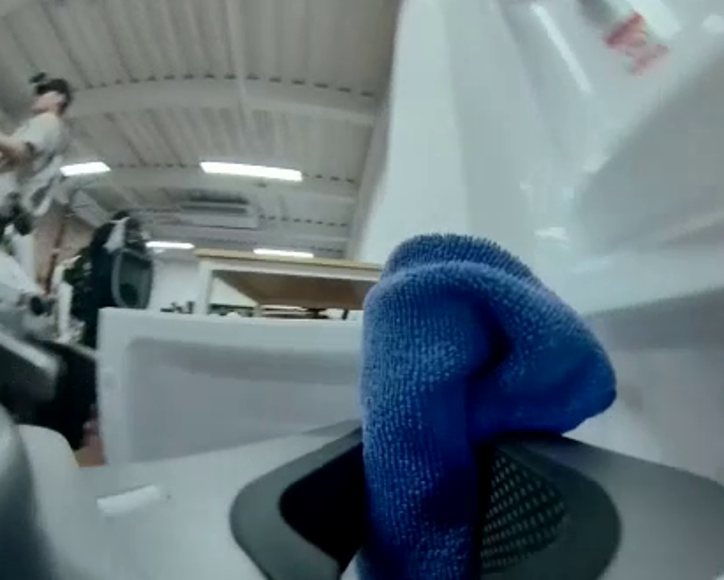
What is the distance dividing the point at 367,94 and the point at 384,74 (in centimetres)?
31.0

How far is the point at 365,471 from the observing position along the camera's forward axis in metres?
0.07

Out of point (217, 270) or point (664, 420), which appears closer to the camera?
point (664, 420)

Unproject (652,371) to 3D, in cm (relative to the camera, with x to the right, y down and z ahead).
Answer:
(14.2, 4.3, 8.1)

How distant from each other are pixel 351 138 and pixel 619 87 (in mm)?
3538

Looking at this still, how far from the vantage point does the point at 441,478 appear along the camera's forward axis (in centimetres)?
6.3

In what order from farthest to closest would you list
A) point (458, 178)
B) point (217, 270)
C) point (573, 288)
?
point (217, 270), point (458, 178), point (573, 288)

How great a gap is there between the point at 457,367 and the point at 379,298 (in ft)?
0.10

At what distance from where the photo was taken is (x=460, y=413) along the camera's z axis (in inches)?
2.61

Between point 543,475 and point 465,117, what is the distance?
1.429 feet

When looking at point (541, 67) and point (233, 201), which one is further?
point (233, 201)

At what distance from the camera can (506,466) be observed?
57 millimetres

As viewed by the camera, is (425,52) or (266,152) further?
(266,152)

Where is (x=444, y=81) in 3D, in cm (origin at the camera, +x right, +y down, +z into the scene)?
(13.8, -40.1, 41.7)

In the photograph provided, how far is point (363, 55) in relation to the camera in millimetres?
2102

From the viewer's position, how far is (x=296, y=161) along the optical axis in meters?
3.64

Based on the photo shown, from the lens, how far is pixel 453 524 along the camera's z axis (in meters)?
0.06

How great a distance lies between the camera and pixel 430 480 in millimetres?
63

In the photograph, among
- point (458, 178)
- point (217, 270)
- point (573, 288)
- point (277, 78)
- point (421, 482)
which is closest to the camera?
point (421, 482)

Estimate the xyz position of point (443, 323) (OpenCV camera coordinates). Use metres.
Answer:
(0.021, 0.009, 0.068)

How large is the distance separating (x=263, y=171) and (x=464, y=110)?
3.49 metres

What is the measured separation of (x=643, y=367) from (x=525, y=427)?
9.3 centimetres

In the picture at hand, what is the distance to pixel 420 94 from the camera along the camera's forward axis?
59.4cm
